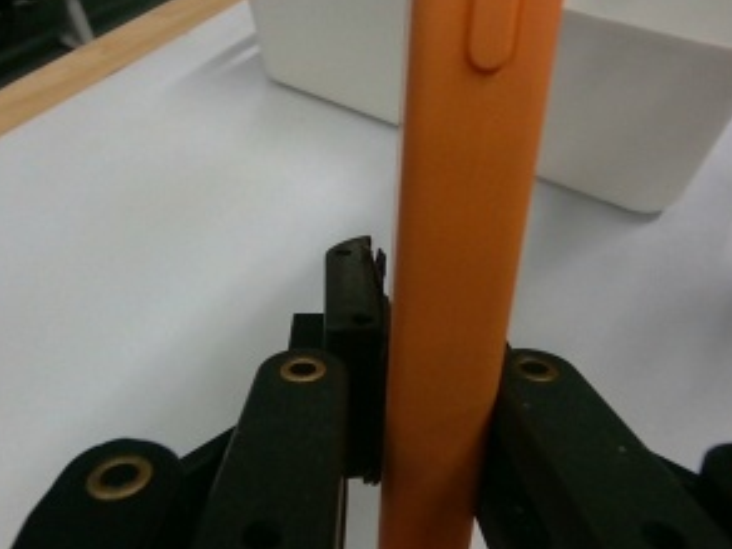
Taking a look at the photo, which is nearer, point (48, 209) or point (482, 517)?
point (482, 517)

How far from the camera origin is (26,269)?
264 mm

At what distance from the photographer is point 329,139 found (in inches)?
12.86

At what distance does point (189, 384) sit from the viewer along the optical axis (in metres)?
0.22

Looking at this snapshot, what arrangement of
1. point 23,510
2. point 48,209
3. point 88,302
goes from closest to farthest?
point 23,510, point 88,302, point 48,209

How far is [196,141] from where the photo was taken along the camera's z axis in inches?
12.86

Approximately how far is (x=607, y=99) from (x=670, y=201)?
0.213ft

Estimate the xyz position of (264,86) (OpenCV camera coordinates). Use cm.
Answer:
(-6.9, -12.8, 36.4)

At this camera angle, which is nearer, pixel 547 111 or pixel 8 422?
pixel 8 422

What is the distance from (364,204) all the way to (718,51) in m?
0.16

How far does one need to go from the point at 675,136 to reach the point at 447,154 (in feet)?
0.74

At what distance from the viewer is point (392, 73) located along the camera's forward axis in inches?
11.72

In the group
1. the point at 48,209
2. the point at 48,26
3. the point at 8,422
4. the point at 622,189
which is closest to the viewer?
the point at 8,422

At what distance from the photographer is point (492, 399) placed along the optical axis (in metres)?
0.07

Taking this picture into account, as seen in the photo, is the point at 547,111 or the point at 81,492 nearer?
the point at 81,492

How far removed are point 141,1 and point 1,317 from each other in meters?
1.93

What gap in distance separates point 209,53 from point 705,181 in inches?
13.11

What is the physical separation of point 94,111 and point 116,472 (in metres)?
0.35

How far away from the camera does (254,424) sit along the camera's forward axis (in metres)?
0.07

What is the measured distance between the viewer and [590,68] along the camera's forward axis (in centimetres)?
23.6

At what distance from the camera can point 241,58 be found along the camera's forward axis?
38.9 cm

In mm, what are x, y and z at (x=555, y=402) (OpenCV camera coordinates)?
(24, 16, 71)

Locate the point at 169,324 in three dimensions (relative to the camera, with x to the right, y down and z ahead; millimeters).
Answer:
(-89, 23, 242)
